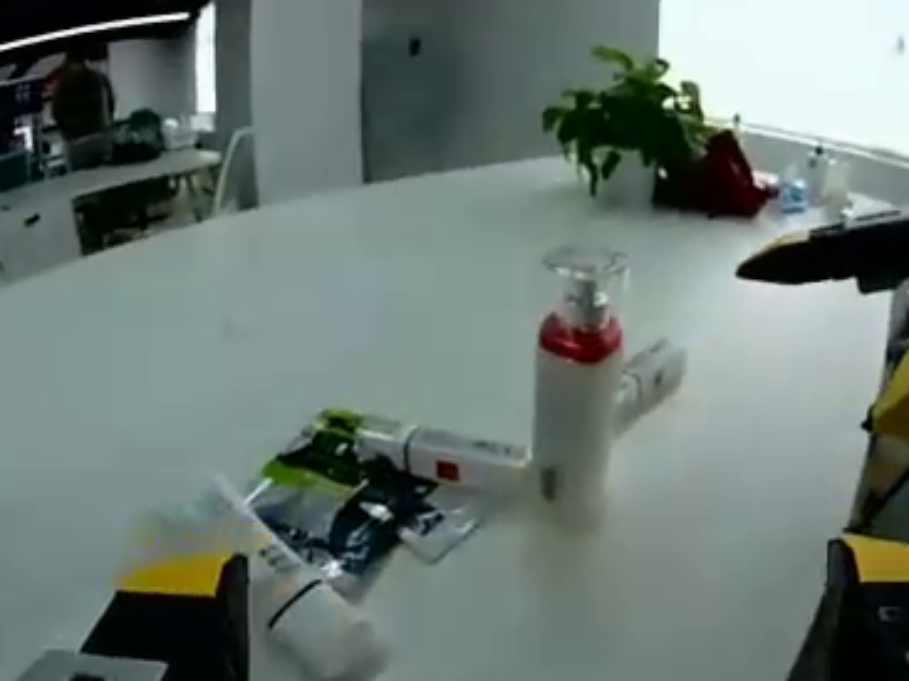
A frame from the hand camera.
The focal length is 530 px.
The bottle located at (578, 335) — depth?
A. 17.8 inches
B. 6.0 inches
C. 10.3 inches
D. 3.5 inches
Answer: C. 10.3 inches
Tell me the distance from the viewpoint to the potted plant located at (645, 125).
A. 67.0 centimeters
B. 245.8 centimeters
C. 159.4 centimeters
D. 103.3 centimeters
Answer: D. 103.3 centimeters
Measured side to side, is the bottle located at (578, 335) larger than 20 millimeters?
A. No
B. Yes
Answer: B. Yes
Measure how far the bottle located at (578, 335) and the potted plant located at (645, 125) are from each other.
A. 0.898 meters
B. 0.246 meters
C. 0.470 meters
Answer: A. 0.898 meters
